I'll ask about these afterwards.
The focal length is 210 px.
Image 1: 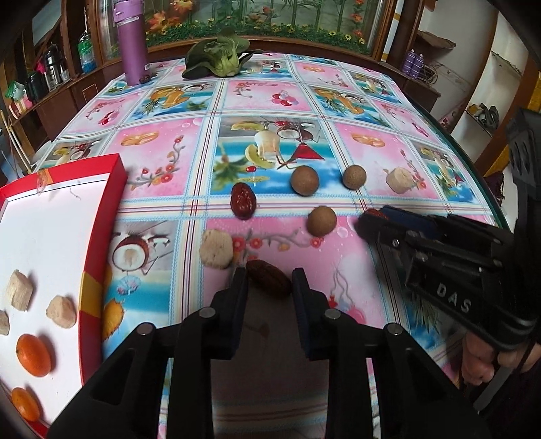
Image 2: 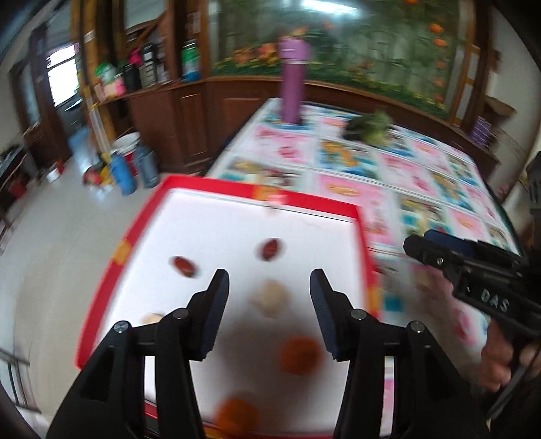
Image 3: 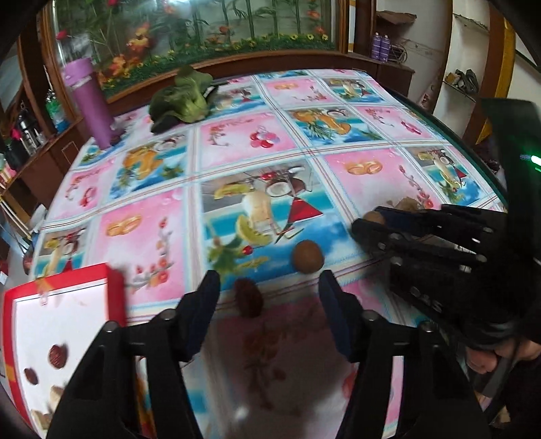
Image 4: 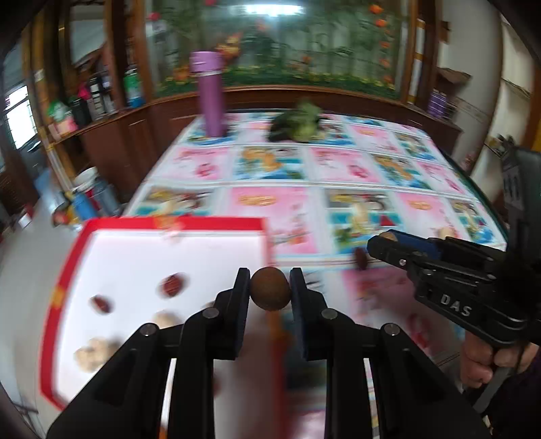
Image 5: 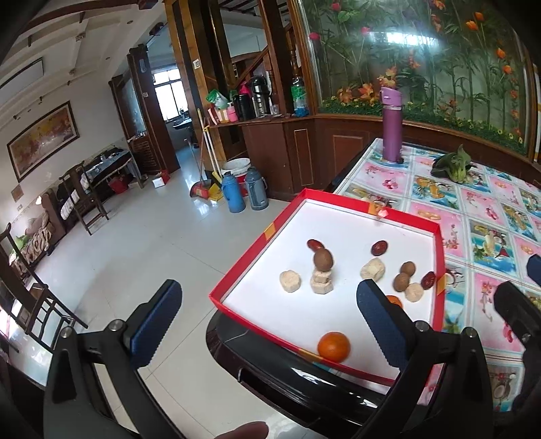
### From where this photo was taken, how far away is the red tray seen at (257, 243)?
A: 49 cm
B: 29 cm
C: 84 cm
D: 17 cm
B

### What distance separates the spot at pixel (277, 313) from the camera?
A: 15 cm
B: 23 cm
B

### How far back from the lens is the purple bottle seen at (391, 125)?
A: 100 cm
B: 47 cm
B

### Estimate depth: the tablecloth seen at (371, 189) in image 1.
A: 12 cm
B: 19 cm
B

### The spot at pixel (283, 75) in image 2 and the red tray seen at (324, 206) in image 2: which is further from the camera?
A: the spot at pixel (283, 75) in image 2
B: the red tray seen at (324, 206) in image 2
A

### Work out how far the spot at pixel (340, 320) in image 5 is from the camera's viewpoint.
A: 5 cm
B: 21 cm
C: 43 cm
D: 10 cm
B

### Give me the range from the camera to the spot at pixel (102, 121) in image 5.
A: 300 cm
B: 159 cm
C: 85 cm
A

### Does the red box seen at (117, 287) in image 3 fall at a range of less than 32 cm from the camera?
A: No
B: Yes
B

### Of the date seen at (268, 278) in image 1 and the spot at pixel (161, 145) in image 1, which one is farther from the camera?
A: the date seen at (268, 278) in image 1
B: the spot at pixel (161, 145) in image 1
B

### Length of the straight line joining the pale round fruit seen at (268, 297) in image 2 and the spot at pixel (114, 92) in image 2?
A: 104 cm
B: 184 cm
B

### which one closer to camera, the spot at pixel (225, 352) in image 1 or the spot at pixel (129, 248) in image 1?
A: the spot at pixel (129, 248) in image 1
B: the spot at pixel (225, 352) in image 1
B

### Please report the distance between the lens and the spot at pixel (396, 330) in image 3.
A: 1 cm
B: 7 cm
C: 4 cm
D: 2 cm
B

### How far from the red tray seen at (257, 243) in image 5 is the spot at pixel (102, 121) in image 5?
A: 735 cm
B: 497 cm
B

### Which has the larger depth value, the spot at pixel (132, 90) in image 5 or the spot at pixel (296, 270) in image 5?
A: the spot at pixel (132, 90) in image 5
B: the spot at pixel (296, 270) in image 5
A

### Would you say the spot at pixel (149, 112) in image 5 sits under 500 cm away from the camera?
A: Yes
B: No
A

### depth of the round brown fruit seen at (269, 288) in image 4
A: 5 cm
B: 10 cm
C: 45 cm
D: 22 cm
B

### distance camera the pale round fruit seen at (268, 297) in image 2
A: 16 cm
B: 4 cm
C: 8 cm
A

